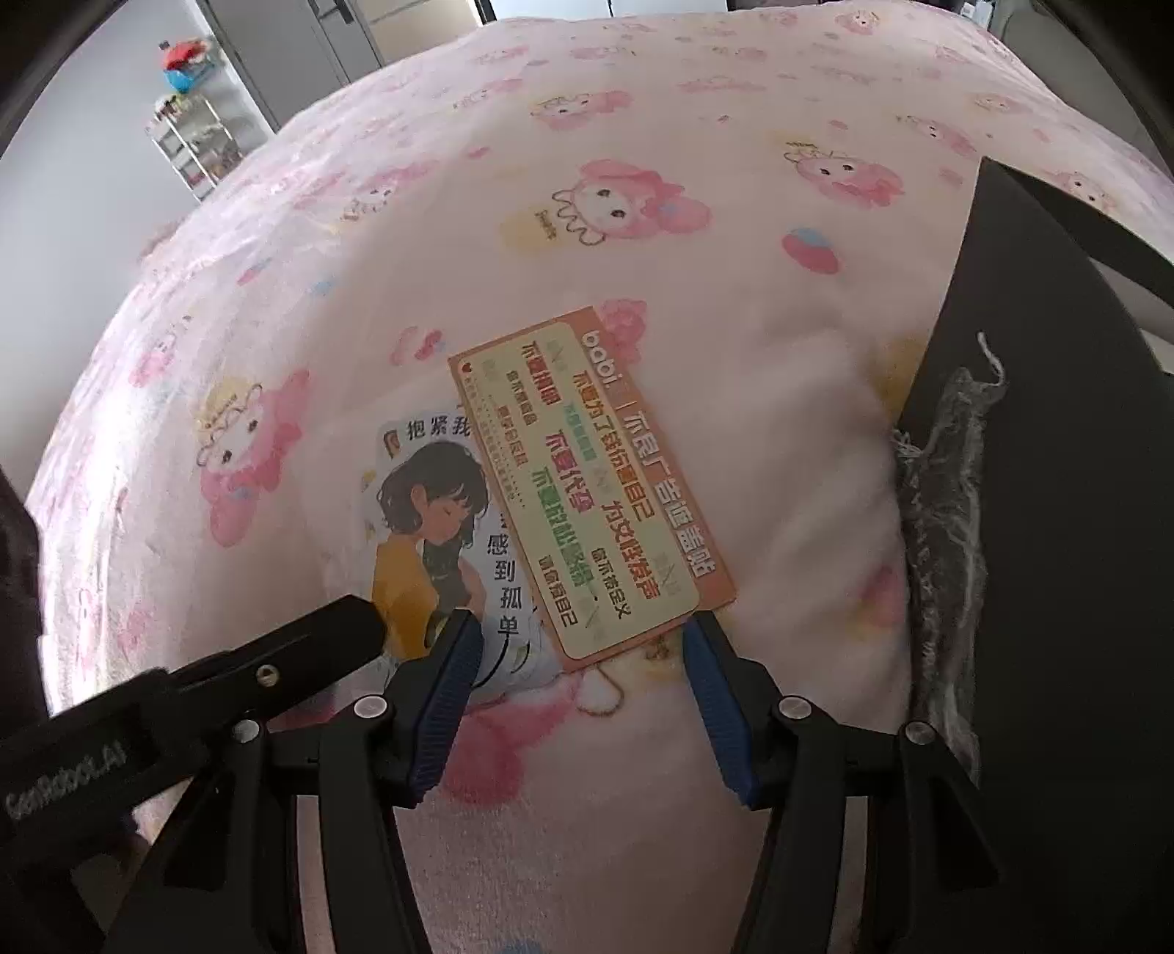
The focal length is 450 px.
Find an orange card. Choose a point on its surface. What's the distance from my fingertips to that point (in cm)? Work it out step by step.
Where the fingertips would meet: at (584, 626), depth ≈ 12.9 cm
Orange card: at (587, 476), depth ≈ 12.9 cm
Ahead = object depth − fingertip depth = 12.9 − 12.9 = 0.0 cm
Right of the fingertips ≈ 0.1 cm
Down from the fingertips ≈ -4.4 cm
Straight-line distance = √(ahead² + right² + down²) = √(0.0² + 0.1² + (-4.4)²) = 4.4 cm
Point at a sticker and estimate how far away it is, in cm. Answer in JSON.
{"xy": [432, 528], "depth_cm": 13.0}
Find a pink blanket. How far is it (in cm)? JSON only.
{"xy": [734, 133], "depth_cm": 20.8}
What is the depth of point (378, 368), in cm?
16.4
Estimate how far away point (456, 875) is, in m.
0.087
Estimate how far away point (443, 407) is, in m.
0.148
